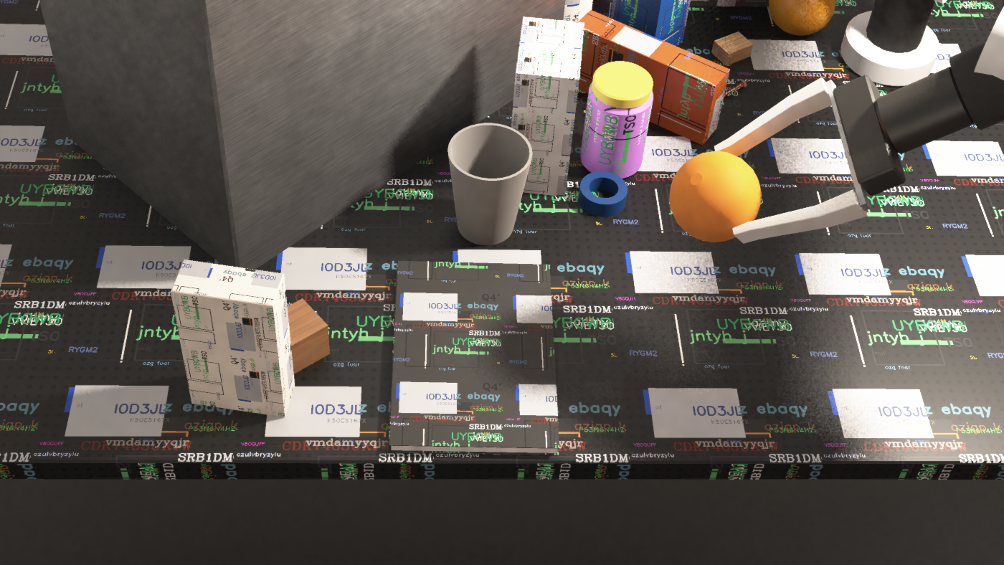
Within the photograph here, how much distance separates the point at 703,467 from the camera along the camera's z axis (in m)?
1.288

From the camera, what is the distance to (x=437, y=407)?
50.88 inches

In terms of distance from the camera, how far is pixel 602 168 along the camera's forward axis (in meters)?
1.513

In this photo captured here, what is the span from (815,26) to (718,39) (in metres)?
0.121

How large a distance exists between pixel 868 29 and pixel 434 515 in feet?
3.156

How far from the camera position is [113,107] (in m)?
1.395

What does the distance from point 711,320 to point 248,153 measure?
19.37 inches

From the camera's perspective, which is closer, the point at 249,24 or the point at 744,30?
the point at 249,24

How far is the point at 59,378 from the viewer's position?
130.6cm

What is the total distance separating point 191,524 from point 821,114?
1.107 meters

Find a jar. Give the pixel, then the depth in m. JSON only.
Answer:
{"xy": [617, 119], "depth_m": 1.458}

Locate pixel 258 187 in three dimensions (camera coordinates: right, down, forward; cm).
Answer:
(-23.8, -9.3, 134.1)

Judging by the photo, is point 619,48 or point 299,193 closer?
point 299,193

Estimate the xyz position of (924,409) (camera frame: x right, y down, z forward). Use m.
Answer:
(0.412, 0.124, 1.337)

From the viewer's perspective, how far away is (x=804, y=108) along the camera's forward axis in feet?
4.077

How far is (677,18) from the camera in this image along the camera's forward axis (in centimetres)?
165.5

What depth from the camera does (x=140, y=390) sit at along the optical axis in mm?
1302

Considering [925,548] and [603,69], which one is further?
[925,548]
